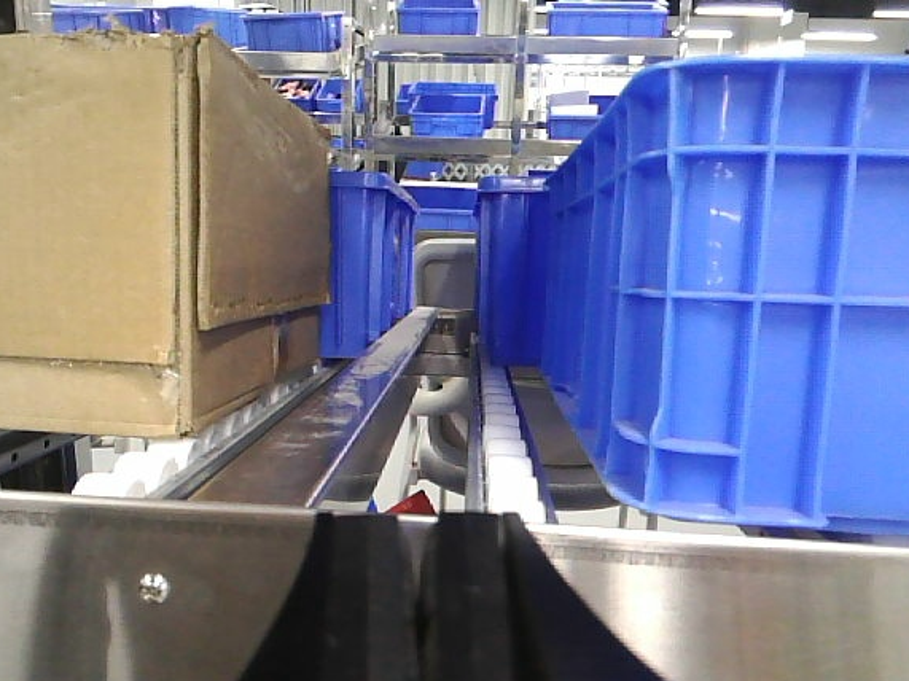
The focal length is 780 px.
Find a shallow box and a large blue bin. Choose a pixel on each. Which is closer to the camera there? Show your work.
Shallow box: pixel (50, 393), depth ≈ 39.7 cm
Large blue bin: pixel (752, 288), depth ≈ 27.8 cm
Depths: 27.8 < 39.7
Closer: large blue bin
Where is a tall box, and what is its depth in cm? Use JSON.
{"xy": [50, 191], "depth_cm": 38.3}
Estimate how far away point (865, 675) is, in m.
0.22
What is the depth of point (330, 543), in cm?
10.2
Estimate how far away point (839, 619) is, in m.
0.22
